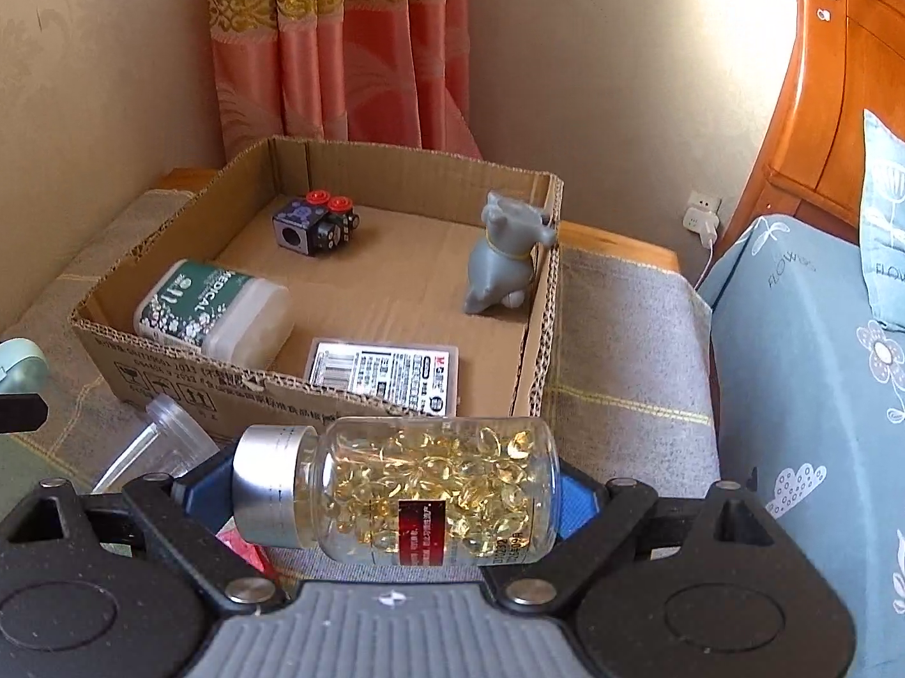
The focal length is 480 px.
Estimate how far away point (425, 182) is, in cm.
37.7
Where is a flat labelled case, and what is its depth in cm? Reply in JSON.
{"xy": [386, 371], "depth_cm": 26.7}
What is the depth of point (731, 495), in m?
0.073
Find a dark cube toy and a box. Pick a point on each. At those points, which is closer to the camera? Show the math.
Dark cube toy: pixel (313, 225), depth ≈ 34.2 cm
Box: pixel (185, 378), depth ≈ 22.0 cm
Depths: 22.0 < 34.2
Answer: box
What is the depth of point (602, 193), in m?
1.015
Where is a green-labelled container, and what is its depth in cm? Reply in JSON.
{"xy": [211, 308], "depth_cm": 25.8}
